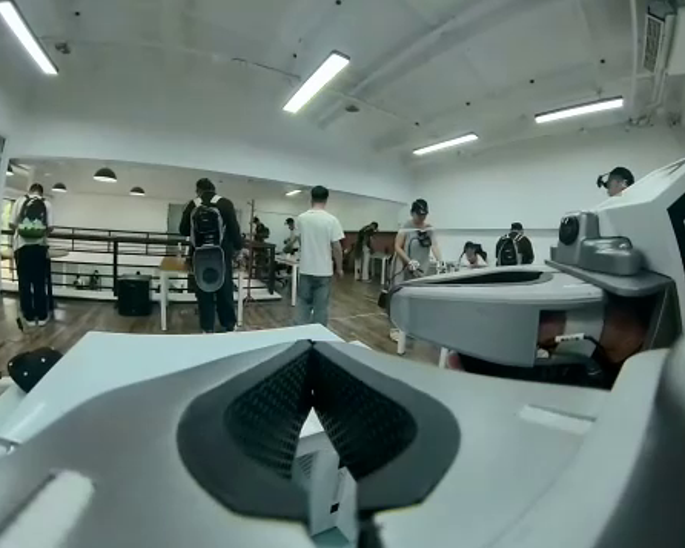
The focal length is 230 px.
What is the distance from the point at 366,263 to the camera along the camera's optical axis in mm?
5376

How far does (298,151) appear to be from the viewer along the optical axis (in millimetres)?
3713

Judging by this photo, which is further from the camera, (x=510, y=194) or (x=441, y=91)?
(x=510, y=194)

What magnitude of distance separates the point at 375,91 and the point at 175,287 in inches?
171.68

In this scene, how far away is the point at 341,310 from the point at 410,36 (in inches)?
150.17

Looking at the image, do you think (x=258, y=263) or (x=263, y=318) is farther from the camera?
(x=258, y=263)

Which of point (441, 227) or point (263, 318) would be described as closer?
point (263, 318)

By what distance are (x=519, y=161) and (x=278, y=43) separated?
178.56 inches

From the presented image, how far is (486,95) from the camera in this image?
261.7 cm

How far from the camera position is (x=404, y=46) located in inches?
76.87

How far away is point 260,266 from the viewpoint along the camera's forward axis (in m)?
4.19

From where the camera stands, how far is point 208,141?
2.79 meters

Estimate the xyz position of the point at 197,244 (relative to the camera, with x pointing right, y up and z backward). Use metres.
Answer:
(-1.373, 0.239, -1.926)

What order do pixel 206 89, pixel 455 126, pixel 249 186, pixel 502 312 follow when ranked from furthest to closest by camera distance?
1. pixel 249 186
2. pixel 455 126
3. pixel 206 89
4. pixel 502 312

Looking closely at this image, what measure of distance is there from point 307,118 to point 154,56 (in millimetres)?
2786

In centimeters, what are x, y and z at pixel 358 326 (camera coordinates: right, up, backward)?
(21.2, -68.1, -305.1)

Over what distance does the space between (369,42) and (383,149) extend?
272.1 centimetres

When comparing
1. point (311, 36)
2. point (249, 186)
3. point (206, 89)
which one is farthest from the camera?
point (249, 186)

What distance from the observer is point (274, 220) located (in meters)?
4.71

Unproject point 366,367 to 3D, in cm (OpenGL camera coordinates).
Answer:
(0.9, -3.5, -8.5)

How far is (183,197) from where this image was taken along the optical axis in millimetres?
3679

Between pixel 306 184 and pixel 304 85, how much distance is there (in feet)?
6.99

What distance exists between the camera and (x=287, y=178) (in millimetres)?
3716
